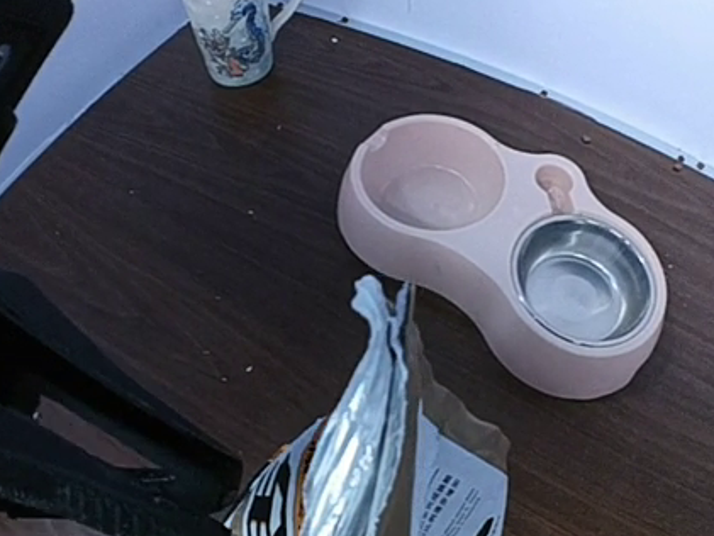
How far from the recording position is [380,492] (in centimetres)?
9.2

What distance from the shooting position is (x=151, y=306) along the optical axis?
472 millimetres

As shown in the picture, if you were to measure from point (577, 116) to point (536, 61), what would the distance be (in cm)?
8.0

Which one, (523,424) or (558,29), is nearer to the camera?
(523,424)

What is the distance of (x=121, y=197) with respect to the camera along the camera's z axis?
538mm

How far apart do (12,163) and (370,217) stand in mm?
432

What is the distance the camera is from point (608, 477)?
1.254 feet

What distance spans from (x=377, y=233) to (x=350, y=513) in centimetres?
37.3

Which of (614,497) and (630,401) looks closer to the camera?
(614,497)

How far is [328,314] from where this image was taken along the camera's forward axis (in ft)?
1.520

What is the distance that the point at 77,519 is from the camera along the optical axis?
0.088 metres

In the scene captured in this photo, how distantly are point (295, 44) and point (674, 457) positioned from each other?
0.589 m

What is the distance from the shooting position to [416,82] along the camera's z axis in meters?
0.613

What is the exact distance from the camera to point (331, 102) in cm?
59.7

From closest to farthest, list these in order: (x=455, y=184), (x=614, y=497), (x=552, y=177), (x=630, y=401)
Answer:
1. (x=614, y=497)
2. (x=630, y=401)
3. (x=552, y=177)
4. (x=455, y=184)

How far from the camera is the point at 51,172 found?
56.3 cm

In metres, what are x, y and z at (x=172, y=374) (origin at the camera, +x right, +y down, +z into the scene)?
(-0.147, 0.084, 0.438)

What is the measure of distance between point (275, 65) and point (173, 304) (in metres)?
0.319

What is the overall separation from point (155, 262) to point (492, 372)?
30.5cm

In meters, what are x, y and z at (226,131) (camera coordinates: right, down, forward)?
(-0.136, -0.143, 0.579)

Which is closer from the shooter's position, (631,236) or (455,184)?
(631,236)

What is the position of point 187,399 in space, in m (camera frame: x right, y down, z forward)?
(-0.132, 0.102, 0.427)

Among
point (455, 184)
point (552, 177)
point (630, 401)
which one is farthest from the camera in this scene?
point (455, 184)
